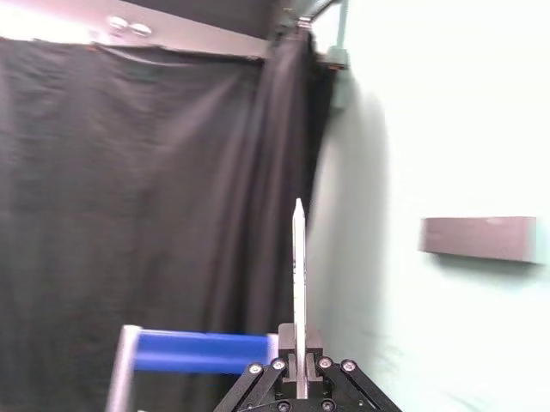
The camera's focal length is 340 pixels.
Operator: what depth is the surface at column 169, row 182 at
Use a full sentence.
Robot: The z-distance from the camera to the surface at column 169, row 182 is 1.33 metres.
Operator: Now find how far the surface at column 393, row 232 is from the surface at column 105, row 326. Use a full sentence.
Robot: Measured in 3D, the distance from the surface at column 105, row 326 to the surface at column 393, row 232 is 1.10 metres.
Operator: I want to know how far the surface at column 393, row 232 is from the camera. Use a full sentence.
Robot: Judging by eye, the surface at column 393, row 232 is 1.01 metres from the camera.
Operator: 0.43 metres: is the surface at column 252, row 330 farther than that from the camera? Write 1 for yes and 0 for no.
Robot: 1
